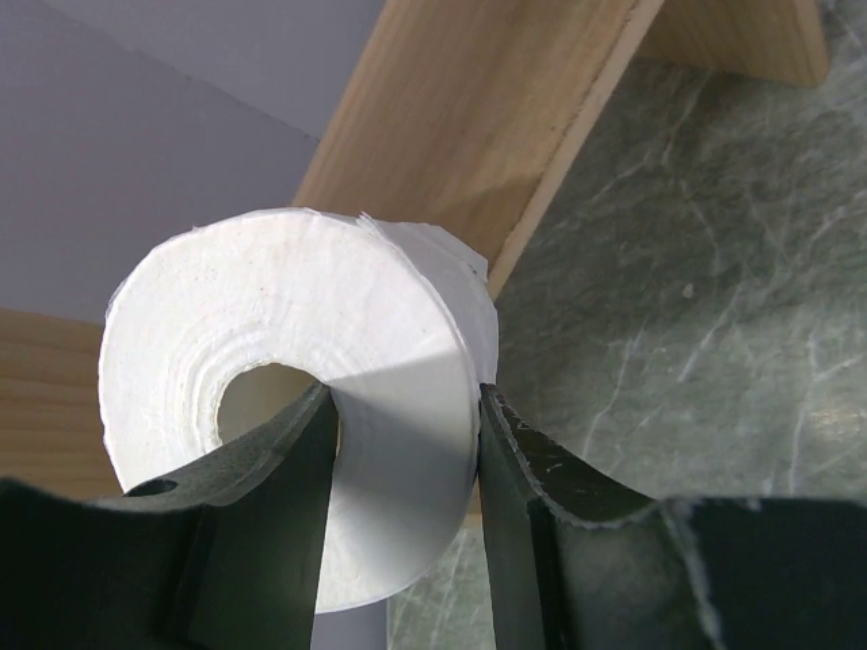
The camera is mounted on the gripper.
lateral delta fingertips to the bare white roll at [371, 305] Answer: 9mm left
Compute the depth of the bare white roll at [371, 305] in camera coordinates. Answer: 130mm
